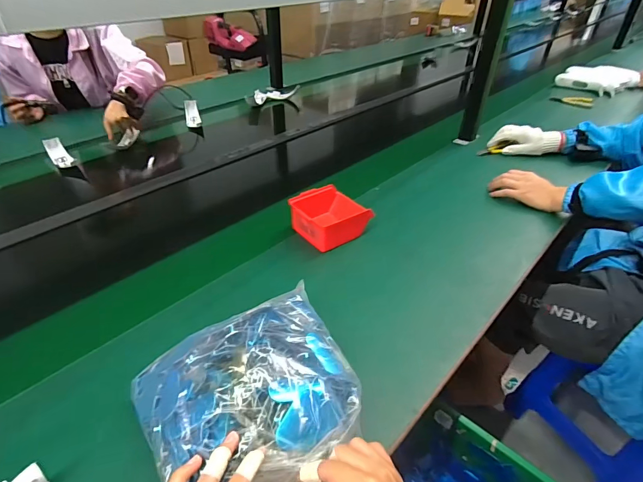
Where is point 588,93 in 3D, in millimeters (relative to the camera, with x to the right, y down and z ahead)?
(1080, -593, 1541)

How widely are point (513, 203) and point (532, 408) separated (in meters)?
0.677

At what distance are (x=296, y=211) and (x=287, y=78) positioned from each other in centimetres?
200.7

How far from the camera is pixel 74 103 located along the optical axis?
4.424ft

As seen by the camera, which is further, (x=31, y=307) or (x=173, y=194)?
(x=173, y=194)

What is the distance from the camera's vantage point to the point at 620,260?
922 millimetres

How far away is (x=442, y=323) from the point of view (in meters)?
0.609

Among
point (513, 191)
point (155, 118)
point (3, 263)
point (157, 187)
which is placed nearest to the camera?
point (513, 191)

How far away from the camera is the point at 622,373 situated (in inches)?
30.49

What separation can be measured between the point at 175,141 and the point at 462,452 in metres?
1.343

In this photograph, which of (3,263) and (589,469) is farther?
(3,263)

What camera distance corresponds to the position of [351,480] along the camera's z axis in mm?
290

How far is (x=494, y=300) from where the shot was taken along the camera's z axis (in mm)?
601

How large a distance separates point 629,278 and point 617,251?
0.121 meters

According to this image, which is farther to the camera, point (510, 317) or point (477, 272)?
point (510, 317)

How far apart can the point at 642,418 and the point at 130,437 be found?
960 millimetres

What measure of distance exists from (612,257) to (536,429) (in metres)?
0.551

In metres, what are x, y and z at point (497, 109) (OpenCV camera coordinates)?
(0.722, -0.537, 1.548)

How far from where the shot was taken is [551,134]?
1043mm

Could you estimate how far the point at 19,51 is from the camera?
1211mm

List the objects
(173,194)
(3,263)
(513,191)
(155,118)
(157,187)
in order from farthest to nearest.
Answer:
(173,194), (3,263), (155,118), (157,187), (513,191)

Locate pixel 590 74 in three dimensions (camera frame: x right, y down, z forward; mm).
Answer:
(1149, -708, 1629)

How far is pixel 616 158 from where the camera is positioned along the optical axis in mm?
1015
